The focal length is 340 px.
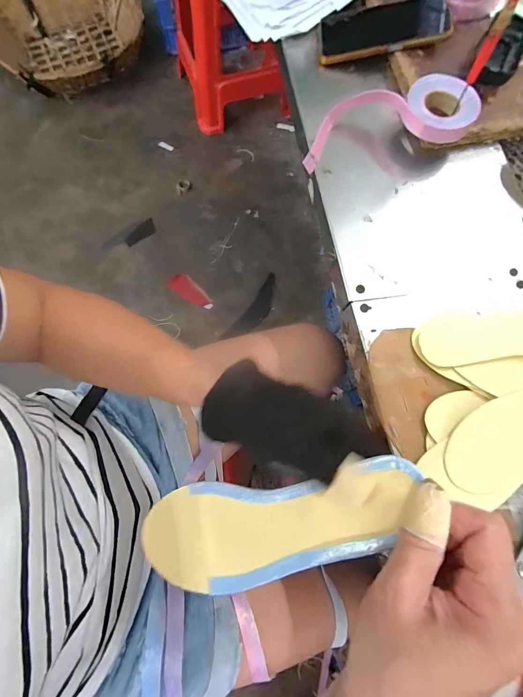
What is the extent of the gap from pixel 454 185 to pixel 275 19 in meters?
0.345

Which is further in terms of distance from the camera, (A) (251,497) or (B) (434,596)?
(A) (251,497)

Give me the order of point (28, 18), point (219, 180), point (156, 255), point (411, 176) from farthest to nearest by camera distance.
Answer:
1. point (28, 18)
2. point (219, 180)
3. point (156, 255)
4. point (411, 176)

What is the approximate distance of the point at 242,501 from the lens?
0.723 feet

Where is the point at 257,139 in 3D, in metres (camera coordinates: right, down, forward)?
(-0.014, -0.824, 1.324)

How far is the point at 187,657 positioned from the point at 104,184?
1.450 metres

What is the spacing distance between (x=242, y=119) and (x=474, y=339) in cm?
138.0

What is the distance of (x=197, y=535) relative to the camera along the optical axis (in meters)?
0.230

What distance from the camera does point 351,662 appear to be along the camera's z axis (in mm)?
160

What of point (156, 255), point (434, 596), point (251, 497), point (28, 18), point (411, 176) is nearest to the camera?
point (434, 596)

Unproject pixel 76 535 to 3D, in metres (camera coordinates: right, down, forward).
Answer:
(-0.132, 0.134, 0.240)

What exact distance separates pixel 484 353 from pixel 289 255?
91.7cm

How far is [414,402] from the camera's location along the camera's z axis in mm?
325

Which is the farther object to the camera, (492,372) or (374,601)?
(492,372)

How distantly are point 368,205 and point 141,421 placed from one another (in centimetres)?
37.2

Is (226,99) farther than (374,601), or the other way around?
(226,99)

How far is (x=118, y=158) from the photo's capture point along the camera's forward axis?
1.424 metres

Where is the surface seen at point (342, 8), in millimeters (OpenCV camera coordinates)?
(115, -482, 476)

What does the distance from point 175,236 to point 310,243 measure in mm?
476

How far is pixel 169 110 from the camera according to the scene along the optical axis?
4.522 ft

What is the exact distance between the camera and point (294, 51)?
1.585 feet

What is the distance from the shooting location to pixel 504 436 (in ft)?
1.004

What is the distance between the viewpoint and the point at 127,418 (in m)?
0.407
